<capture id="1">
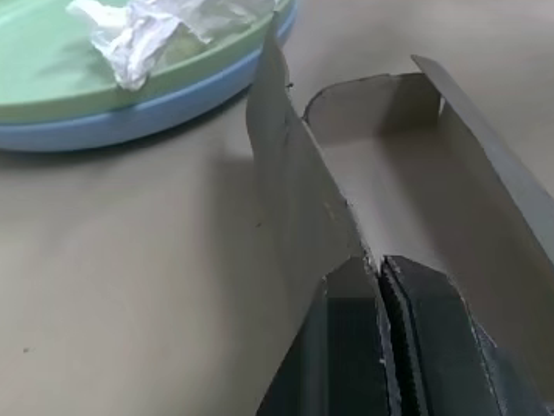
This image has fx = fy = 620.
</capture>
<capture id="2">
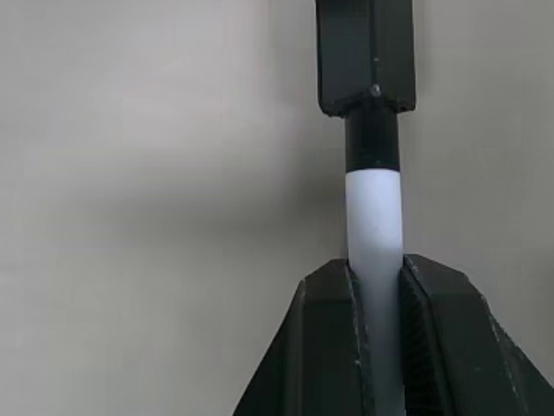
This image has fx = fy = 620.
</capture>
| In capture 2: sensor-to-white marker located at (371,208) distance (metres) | 0.094 |
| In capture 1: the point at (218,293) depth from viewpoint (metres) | 0.193 |
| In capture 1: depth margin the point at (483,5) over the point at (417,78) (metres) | 0.095 |
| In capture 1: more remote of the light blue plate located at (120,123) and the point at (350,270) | light blue plate located at (120,123) |
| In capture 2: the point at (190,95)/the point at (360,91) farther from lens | point at (190,95) |
